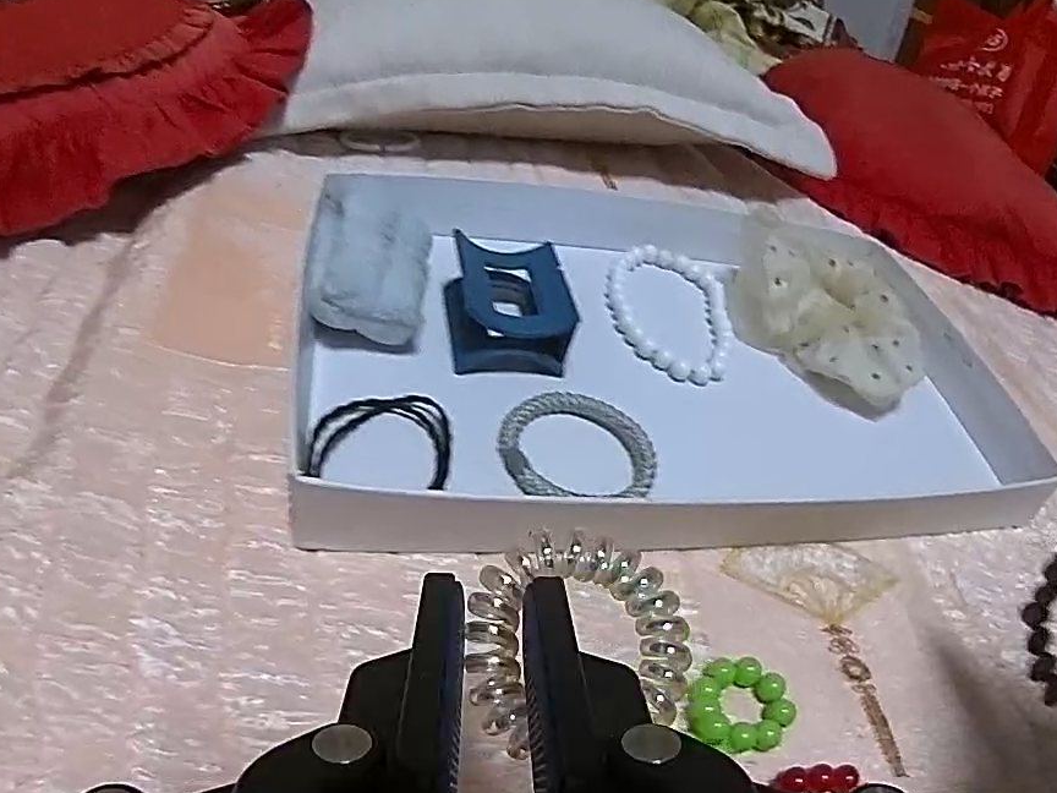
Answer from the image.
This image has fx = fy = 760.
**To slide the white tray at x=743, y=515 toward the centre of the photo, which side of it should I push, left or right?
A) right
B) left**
A

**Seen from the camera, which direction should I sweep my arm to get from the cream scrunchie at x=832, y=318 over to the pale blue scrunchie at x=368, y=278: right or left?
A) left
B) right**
A

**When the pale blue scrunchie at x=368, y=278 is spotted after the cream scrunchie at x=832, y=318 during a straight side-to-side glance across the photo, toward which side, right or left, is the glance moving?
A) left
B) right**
A

